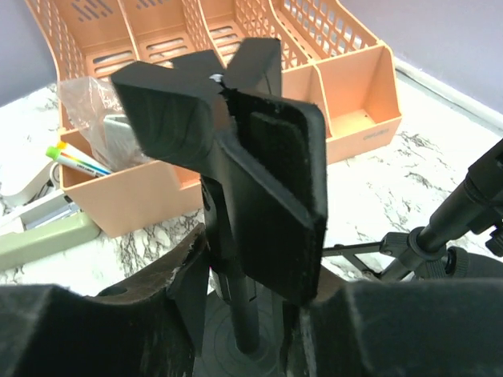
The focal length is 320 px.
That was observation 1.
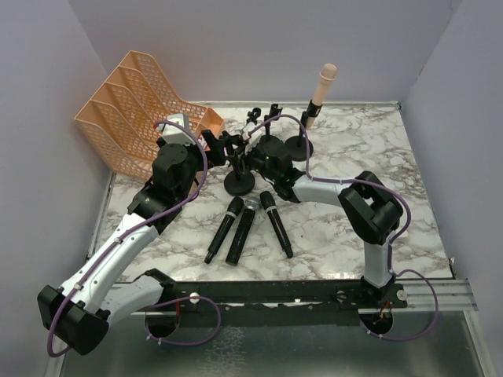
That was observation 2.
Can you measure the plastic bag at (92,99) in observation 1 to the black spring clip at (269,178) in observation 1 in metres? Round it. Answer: They're about 0.18 m apart.
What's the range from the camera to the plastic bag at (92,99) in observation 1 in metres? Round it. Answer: Depth: 0.20 m.
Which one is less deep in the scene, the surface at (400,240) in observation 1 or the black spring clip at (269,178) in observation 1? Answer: Closer: the black spring clip at (269,178) in observation 1
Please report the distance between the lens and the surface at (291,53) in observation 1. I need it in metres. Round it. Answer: The surface at (291,53) in observation 1 sits about 0.35 m away.
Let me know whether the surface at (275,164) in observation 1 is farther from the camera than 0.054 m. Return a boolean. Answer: true
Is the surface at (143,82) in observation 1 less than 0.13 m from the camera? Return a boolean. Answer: true
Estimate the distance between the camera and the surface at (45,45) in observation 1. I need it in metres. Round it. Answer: Roughly 0.46 m.
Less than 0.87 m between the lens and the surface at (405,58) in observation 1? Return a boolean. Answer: true
